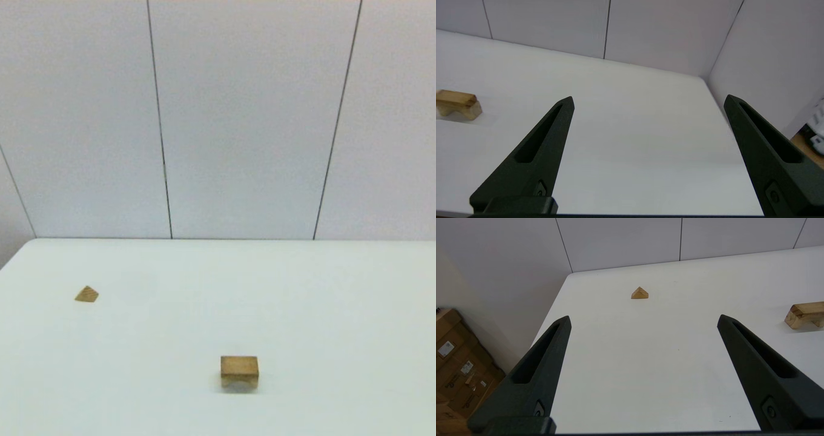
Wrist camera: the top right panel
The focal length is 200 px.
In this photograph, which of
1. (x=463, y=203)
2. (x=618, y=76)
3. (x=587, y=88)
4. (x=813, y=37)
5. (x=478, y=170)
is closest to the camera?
(x=463, y=203)

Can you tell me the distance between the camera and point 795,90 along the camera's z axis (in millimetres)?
365

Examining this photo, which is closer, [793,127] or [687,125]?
[793,127]

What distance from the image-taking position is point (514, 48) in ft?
2.109

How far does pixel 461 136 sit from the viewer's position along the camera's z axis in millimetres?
343

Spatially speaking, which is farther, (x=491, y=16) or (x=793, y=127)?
(x=491, y=16)

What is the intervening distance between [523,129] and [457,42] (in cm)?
48.4

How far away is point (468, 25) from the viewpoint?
0.638 m

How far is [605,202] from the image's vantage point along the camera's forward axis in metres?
0.287

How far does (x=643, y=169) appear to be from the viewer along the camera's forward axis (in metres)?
0.343

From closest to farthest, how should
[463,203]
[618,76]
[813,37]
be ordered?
[463,203] → [813,37] → [618,76]

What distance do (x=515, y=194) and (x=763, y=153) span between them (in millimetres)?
98

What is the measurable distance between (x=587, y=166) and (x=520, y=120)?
178 mm

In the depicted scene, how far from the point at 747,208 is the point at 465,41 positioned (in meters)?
0.870

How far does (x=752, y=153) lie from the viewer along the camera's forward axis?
0.305 feet

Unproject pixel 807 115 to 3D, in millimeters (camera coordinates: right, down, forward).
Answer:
(307, 11, 337)

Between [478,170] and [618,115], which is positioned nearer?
[478,170]

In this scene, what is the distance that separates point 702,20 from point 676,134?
376mm

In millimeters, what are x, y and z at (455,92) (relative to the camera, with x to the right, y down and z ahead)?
(-335, -32, 372)

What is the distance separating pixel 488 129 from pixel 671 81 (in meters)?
0.504

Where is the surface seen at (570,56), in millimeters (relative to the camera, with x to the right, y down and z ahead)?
(-203, -179, 661)

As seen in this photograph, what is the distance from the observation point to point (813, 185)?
67 mm

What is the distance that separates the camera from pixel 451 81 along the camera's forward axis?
18.14 inches
